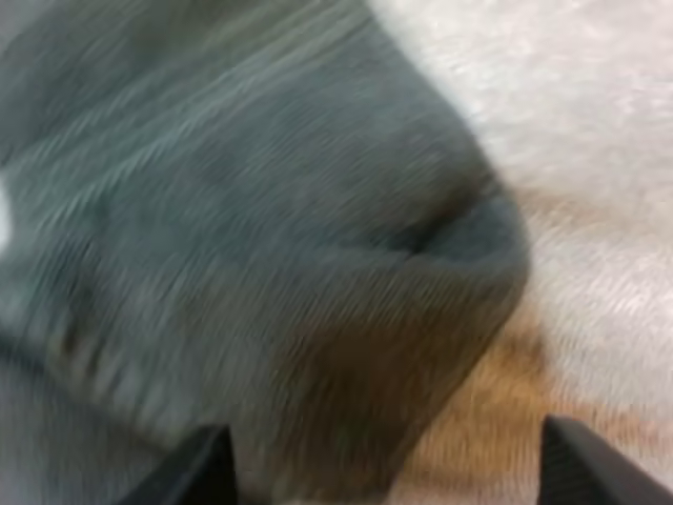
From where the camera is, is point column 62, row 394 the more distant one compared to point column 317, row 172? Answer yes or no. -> No.
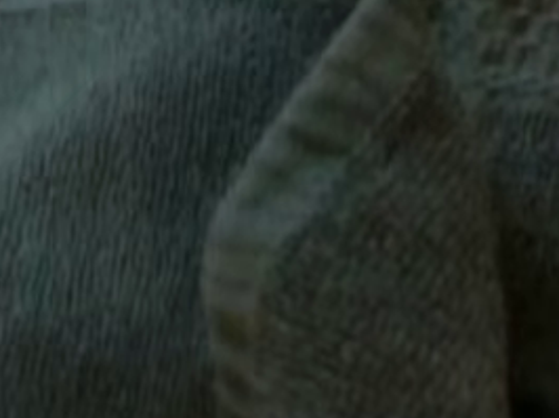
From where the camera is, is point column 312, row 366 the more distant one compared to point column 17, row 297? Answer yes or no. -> No.
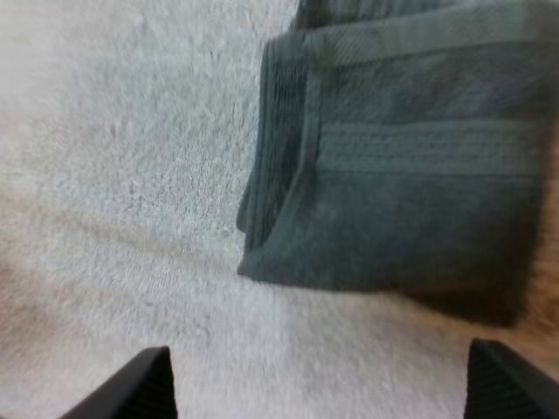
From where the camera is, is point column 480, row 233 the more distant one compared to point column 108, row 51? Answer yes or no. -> No.
